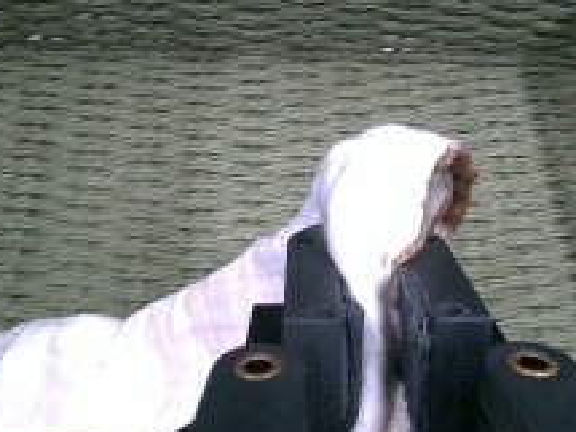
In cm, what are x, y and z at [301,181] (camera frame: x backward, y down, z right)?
(-28.2, -1.7, 0.7)

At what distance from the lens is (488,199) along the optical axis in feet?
0.921

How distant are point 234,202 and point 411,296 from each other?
0.661 feet

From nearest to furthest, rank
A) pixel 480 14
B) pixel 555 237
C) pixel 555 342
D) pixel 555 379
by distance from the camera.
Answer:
pixel 555 379, pixel 555 342, pixel 555 237, pixel 480 14

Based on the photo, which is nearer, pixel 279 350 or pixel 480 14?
pixel 279 350

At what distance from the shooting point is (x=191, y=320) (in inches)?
8.29

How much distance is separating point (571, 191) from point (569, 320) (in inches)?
2.72

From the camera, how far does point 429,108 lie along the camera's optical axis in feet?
1.005

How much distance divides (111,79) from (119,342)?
0.504 feet

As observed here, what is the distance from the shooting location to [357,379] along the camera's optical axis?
0.269ft

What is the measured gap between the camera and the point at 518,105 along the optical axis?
0.310 m

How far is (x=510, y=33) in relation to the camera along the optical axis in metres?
0.308

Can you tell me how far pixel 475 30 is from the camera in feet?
1.006

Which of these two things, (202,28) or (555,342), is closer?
(555,342)

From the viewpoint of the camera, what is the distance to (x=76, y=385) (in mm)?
201

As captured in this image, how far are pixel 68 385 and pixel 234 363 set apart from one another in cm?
15.4

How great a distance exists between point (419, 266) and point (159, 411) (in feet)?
0.467

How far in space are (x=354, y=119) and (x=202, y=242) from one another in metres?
0.103

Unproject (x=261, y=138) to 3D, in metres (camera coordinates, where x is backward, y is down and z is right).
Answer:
(-0.293, -0.039, -0.013)

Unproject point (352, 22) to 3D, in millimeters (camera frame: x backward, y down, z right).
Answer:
(-301, -99, 33)

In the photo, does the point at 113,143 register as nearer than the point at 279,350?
No

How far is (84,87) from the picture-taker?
303 millimetres

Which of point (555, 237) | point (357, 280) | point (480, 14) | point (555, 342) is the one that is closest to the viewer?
point (357, 280)
